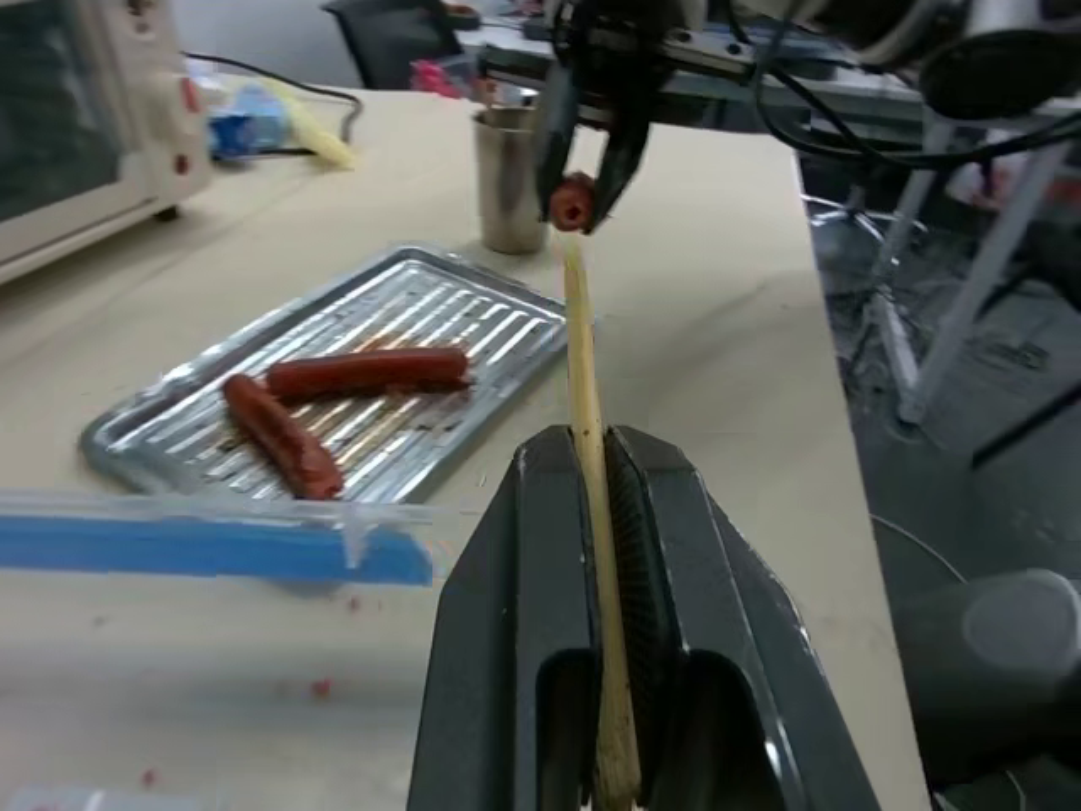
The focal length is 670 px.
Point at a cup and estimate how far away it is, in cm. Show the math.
Position in the image: (512, 228)
Endpoints: (503, 108), (516, 254)
Apparent size = √((516 - 503)² + (254 - 108)²) = 147 px
Physical size ≈ 9.8 cm
Distance = focal length × physical size / apparent size = 670 × 9.8 / 147 = 44.7 cm
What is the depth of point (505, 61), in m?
0.319
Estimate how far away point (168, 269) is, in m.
0.407
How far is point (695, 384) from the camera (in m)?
0.336
